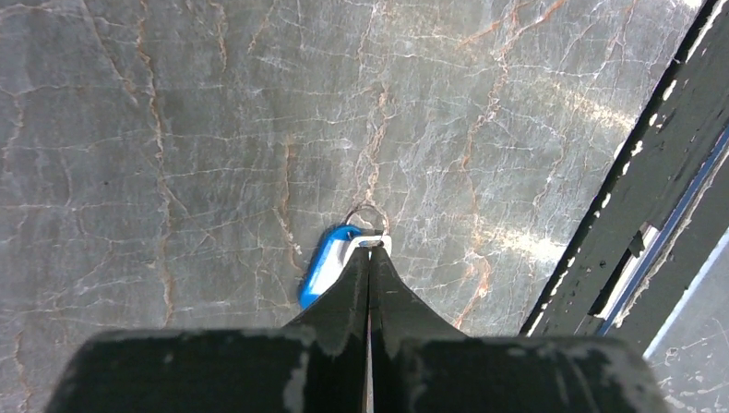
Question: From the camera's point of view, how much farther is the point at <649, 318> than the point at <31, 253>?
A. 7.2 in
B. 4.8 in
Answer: B

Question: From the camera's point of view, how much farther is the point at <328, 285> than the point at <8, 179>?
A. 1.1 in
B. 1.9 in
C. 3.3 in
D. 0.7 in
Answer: B

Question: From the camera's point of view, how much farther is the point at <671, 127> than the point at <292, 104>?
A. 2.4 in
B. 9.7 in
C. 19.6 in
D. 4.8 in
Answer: A

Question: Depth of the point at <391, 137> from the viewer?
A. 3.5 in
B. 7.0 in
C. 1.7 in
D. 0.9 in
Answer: B

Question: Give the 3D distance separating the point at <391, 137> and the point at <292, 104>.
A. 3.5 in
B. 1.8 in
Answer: B

